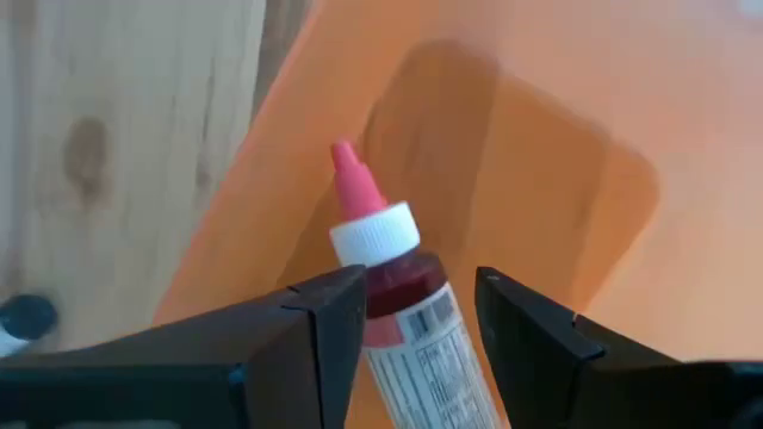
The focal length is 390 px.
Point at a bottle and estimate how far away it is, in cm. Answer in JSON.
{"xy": [28, 310], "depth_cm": 14.9}
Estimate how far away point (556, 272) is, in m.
0.140
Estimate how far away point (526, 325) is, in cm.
7.4
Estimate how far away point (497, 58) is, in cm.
13.2
